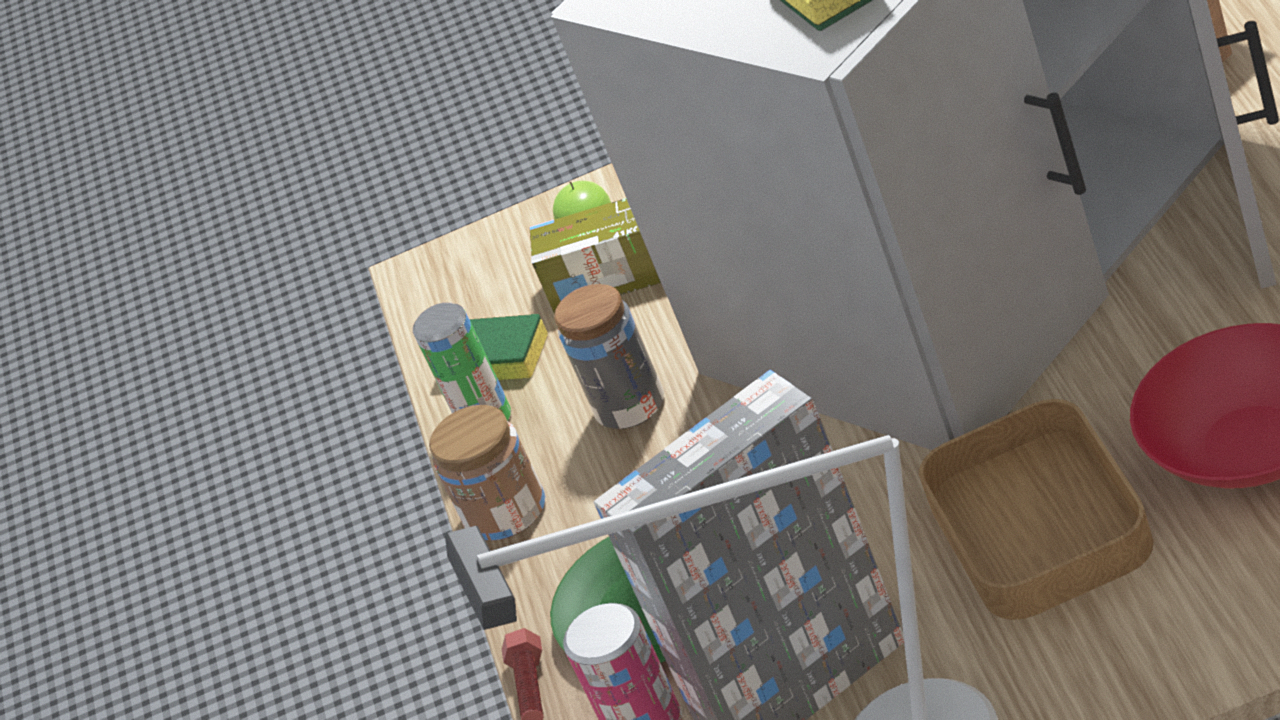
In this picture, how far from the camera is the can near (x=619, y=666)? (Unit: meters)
The distance from the camera to the can near (x=619, y=666) is 2.48 m.
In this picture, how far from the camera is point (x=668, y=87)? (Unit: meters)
The distance from the camera to point (x=668, y=87) is 2.58 m.
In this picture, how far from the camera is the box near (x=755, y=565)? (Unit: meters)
The distance from the camera to the box near (x=755, y=565) is 2.41 m.
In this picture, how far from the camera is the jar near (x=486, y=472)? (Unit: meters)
The distance from the camera to the jar near (x=486, y=472) is 2.75 m.
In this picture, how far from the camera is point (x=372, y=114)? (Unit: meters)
The distance from the camera to point (x=372, y=114) is 4.72 m.
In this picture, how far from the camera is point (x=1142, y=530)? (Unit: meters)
The distance from the camera to point (x=1142, y=530) is 2.52 m.
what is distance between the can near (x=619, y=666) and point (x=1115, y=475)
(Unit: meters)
The distance from the can near (x=619, y=666) to point (x=1115, y=475) is 0.45 m.
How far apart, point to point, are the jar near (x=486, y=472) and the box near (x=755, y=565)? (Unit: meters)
The real-world distance between the jar near (x=486, y=472) and the box near (x=755, y=565) is approximately 0.41 m.
